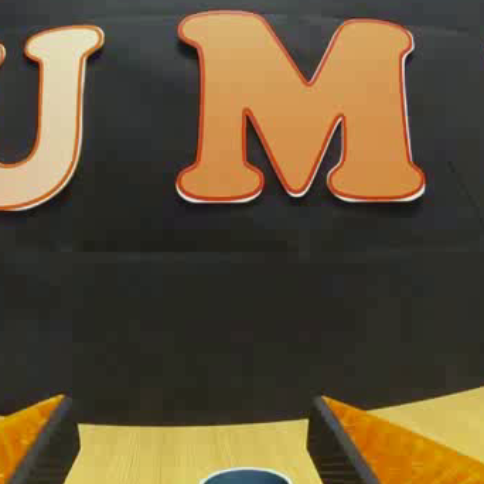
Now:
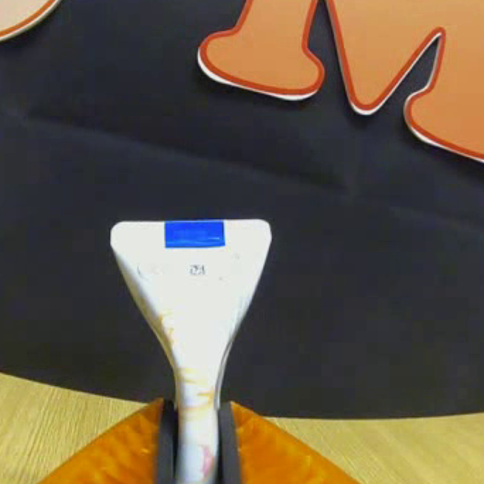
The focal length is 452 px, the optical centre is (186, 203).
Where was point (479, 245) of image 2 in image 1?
[422, 260]
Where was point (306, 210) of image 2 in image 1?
[280, 271]
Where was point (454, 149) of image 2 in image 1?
[374, 199]
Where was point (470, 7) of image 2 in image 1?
[361, 86]
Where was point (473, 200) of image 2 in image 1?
[405, 229]
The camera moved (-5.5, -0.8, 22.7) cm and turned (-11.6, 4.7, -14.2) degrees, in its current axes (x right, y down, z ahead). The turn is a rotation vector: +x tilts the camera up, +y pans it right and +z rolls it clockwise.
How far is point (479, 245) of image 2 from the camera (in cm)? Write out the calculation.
Match in image 1: (422, 260)
Lens distortion: too large to triangulate
Estimated depth ~ 47.1 cm
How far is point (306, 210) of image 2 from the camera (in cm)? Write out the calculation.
Match in image 1: (280, 271)
Lens distortion: too large to triangulate
Estimated depth ~ 45.1 cm
